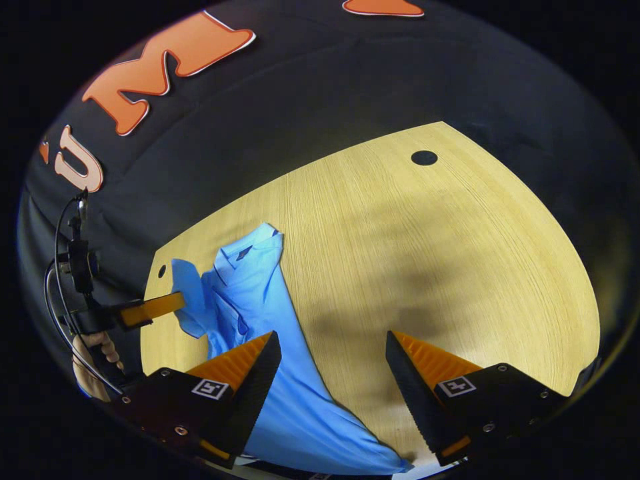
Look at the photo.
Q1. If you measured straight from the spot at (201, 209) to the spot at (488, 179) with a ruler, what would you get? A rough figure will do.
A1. 709 mm.

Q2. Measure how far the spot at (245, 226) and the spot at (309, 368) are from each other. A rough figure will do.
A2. 382 mm.

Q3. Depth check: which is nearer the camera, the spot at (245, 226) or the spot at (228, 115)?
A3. The spot at (228, 115).

